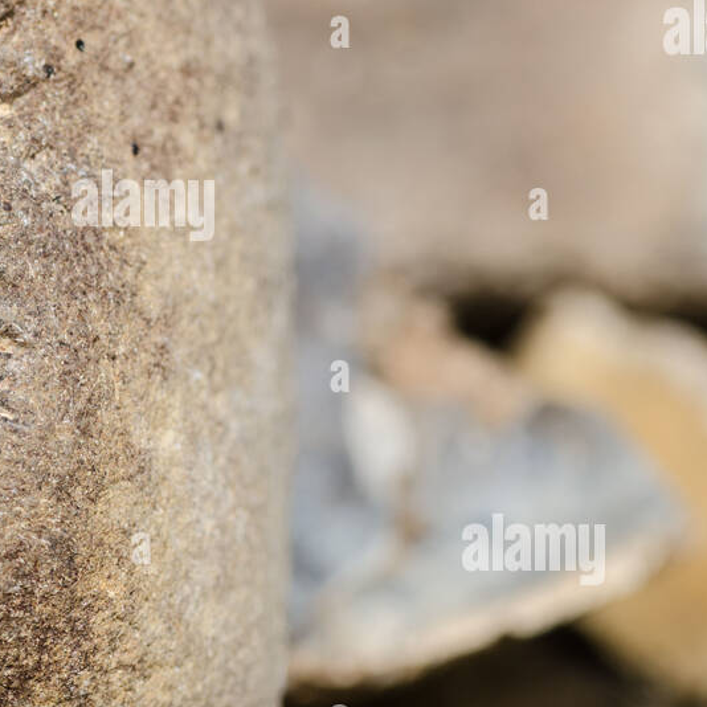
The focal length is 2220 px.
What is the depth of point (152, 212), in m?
0.104
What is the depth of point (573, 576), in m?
0.137
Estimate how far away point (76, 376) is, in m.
0.101
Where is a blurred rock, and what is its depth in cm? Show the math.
Pixel: (440, 489)
Opposite edges: (302, 209), (532, 633)
Size in pixels = √((532 − 302)² + (633 − 209)²) = 482 px
Actual size ≈ 3.0 cm
Depth = focal length × actual size ÷ size in pixels = 2220 × 3.0 ÷ 482 = 13.8 cm
